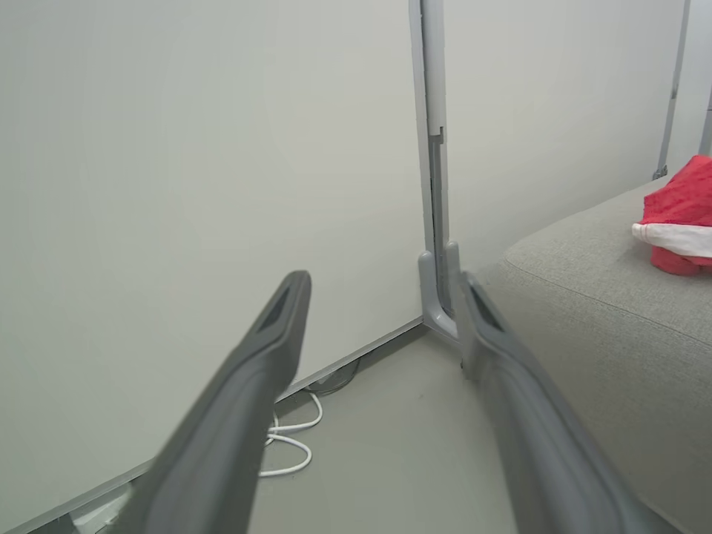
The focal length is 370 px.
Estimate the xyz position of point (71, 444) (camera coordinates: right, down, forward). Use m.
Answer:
(-0.426, 0.267, 0.574)

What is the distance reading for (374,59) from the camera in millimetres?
609

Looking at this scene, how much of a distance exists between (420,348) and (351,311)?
23.9 centimetres

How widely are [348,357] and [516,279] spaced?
0.420 meters

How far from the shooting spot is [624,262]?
422 mm

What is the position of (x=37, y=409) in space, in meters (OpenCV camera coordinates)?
(-0.445, 0.199, 0.535)

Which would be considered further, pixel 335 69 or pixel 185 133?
pixel 335 69

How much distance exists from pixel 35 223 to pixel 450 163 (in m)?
0.692

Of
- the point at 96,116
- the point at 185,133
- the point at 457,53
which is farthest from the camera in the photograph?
the point at 457,53

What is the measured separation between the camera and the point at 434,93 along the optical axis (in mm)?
694

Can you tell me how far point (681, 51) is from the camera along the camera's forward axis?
100.1 cm

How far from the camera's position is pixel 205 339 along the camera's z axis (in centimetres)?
62.5

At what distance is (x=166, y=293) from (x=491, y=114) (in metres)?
0.729

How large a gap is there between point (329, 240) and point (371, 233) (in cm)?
9.2

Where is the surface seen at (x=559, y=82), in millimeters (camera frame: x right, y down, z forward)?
(512, -465, 845)

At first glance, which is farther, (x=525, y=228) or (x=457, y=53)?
(x=525, y=228)

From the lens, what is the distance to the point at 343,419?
742 millimetres

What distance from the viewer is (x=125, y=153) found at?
48.9 centimetres

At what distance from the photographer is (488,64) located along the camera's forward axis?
726 millimetres

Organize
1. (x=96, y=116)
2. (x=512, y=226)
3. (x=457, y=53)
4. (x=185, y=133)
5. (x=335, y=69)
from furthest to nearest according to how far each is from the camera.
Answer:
1. (x=512, y=226)
2. (x=457, y=53)
3. (x=335, y=69)
4. (x=185, y=133)
5. (x=96, y=116)

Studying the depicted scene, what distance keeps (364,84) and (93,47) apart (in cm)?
37.6

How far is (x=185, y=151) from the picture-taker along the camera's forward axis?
523 mm
